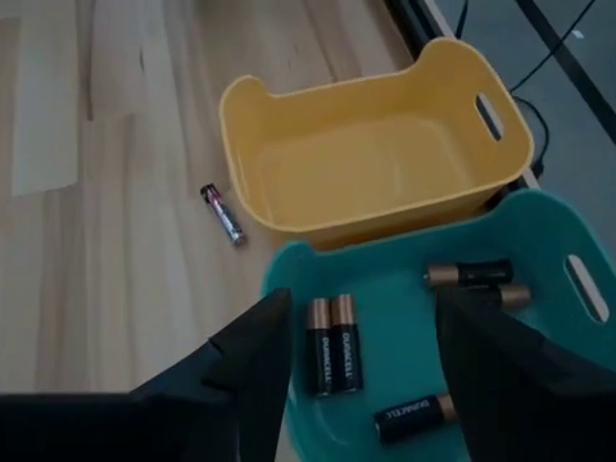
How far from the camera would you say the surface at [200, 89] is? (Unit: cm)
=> 30.7 cm
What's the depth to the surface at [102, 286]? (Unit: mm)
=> 241 mm
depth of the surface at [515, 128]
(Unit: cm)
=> 21.6 cm
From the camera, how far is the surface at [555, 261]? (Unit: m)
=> 0.205 m
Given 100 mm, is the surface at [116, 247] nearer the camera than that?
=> nope
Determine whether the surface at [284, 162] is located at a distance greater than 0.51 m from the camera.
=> nope
